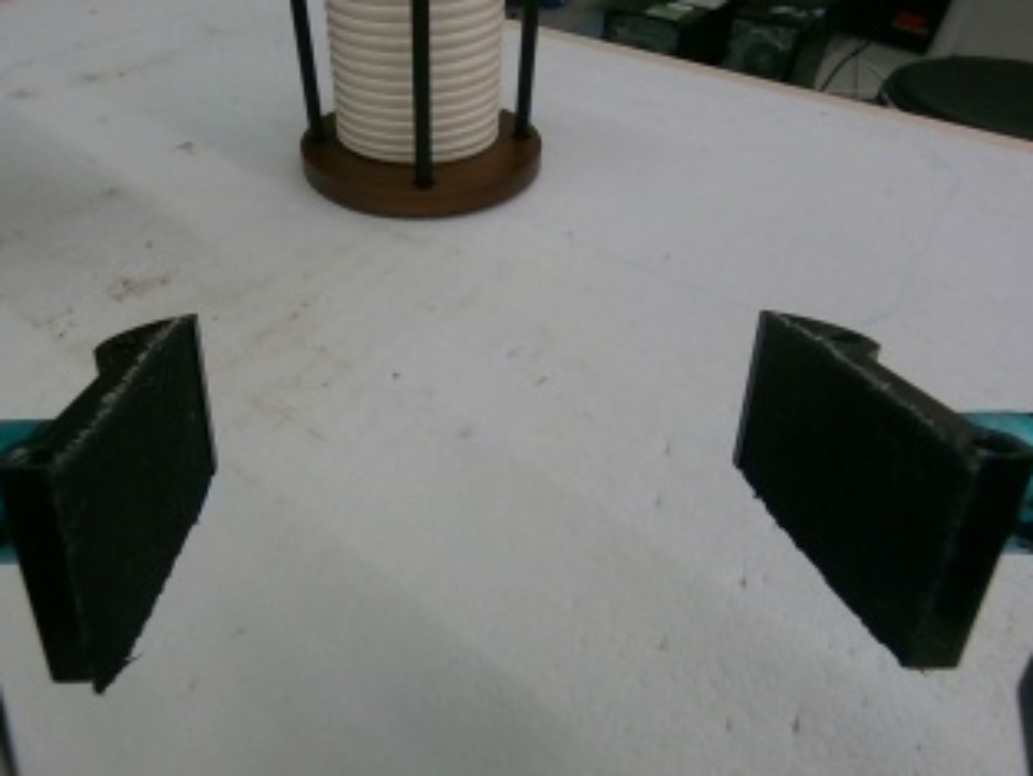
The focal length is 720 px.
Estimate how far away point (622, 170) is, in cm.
31.5
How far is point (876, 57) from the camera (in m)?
2.075
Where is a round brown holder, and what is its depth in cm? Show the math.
Location: (364, 183)
Endpoints: (305, 166), (539, 162)
Span in pixels = √((539 - 305)² + (166 - 162)²) = 234 px
Real span ≈ 9.8 cm
Depth = focal length × real span / span in pixels = 720 × 9.8 / 234 = 30.2 cm
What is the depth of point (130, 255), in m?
0.270
